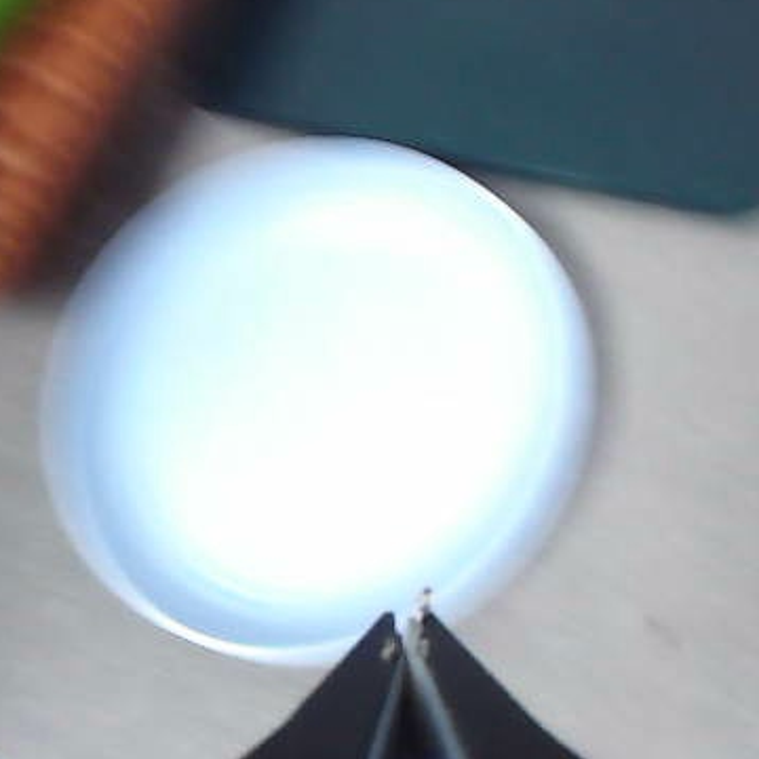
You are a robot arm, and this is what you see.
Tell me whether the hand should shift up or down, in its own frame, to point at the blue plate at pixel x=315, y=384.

Down

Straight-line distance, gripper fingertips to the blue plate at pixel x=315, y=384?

About 10.3 in

